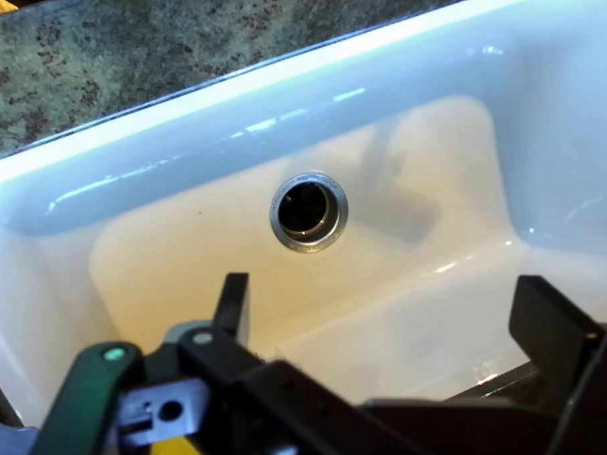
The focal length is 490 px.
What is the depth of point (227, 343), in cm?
11.5
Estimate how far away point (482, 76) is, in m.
0.667
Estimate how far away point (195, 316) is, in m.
0.684
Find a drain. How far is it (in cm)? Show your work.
Pixel: (308, 212)
Edge pixels: (308, 173), (308, 251)
Apparent size = 251 - 173 = 78 px
Real size ≈ 11.3 cm
Depth = focal length · real size / apparent size = 490 · 11.3 / 78 = 71.0 cm
